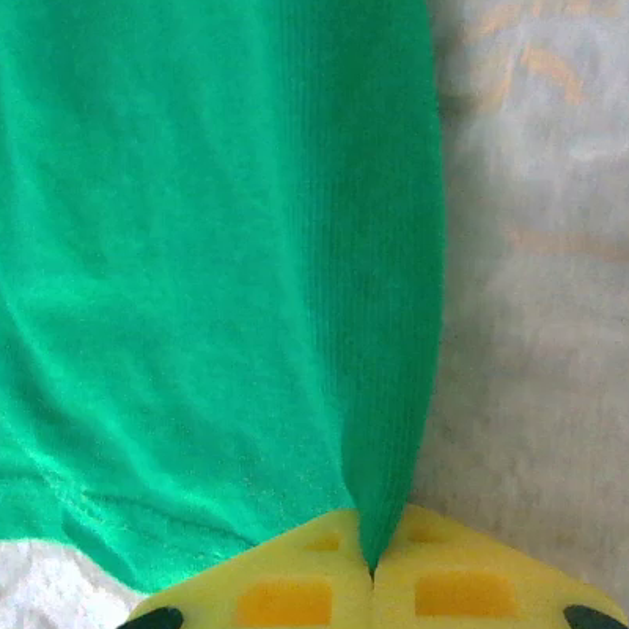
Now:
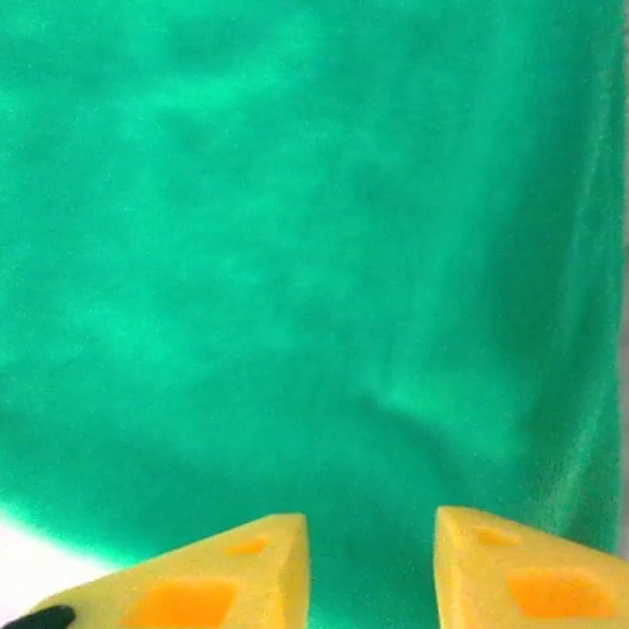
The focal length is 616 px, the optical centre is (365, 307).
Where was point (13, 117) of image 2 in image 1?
out of view
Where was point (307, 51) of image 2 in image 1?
out of view
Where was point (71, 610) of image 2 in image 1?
on the gripper
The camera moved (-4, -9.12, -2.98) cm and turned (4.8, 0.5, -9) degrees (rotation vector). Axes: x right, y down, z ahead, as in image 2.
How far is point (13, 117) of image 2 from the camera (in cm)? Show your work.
Same point in image 1: out of view, so can't triangulate
Depth ≈ 17.0 cm
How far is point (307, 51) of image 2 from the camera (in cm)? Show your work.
Same point in image 1: out of view, so can't triangulate
Depth ≈ 11.8 cm
